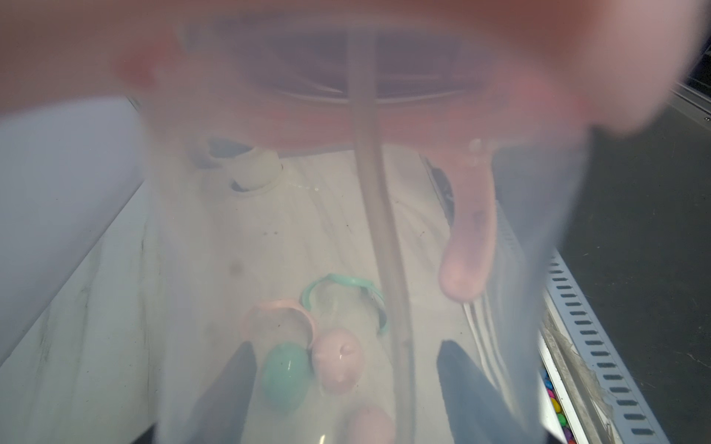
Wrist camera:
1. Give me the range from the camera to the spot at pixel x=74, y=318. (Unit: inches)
The camera is 15.8 inches from the spot at pixel x=74, y=318.
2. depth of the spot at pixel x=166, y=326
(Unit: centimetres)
About 37.4 centimetres.
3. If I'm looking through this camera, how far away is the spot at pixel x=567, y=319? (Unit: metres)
The depth is 0.318 metres.
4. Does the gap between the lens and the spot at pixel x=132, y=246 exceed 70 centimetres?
No.
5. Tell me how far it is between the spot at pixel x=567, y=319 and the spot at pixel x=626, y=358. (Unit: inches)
The distance is about 2.4 inches.
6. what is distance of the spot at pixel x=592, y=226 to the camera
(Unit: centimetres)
The spot at pixel x=592, y=226 sits about 39.3 centimetres away.
